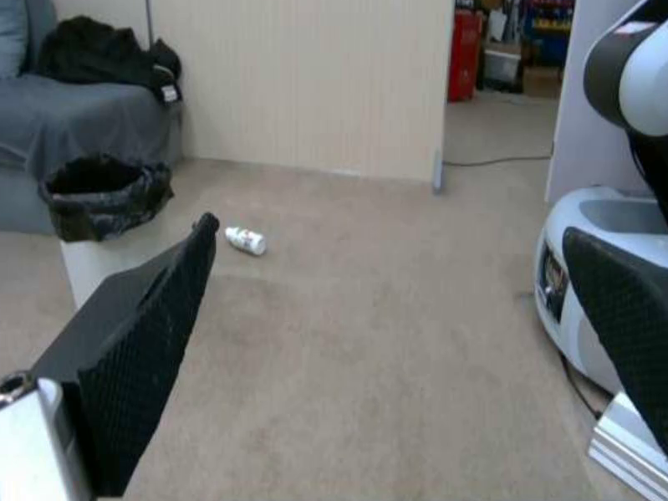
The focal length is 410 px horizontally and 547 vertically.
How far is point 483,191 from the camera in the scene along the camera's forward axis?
5.638 feet

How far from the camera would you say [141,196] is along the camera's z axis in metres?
0.83

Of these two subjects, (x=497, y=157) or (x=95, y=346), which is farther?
(x=497, y=157)

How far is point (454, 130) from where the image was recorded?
2.61 metres

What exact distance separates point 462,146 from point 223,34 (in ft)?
4.33

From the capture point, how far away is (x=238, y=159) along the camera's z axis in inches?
75.69

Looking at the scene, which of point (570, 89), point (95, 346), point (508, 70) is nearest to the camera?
point (95, 346)

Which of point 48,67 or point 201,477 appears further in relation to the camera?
point 48,67

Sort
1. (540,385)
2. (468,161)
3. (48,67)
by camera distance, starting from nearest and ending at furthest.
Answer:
1. (540,385)
2. (48,67)
3. (468,161)

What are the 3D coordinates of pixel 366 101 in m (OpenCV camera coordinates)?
(0.141, -0.474, 1.738)

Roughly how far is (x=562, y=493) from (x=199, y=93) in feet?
5.81

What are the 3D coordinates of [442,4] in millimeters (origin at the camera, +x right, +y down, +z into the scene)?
(431, -729, 1586)

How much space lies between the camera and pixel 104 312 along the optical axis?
0.09 meters

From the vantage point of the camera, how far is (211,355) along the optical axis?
871 millimetres

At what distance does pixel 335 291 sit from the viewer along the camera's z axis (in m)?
1.07

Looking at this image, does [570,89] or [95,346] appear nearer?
[95,346]

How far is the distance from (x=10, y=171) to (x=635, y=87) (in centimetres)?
157.4

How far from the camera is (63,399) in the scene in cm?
7.1

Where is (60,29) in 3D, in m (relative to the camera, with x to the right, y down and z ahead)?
(-1.132, -0.689, 1.764)

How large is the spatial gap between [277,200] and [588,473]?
119.5cm

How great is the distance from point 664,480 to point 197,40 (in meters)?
1.88

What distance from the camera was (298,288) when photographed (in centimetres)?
108.3

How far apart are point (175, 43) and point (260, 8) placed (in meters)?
0.41
